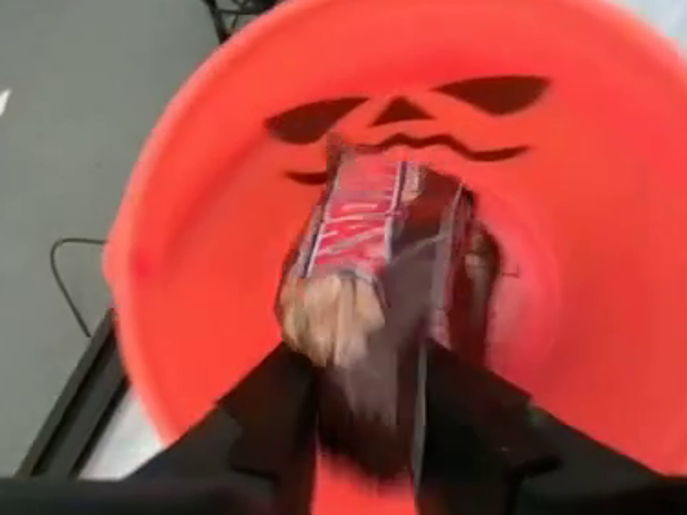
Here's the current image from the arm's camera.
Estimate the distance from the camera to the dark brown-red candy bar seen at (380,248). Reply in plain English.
Seen from the camera, the dark brown-red candy bar seen at (380,248) lies at a depth of 93 millimetres.
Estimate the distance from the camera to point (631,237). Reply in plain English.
Seen from the camera, point (631,237) lies at a depth of 177 millimetres.
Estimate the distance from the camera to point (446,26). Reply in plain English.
Seen from the camera, point (446,26) lies at a depth of 163 millimetres.
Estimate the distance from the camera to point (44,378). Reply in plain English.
Seen from the camera, point (44,378) lies at a depth of 1167 millimetres.
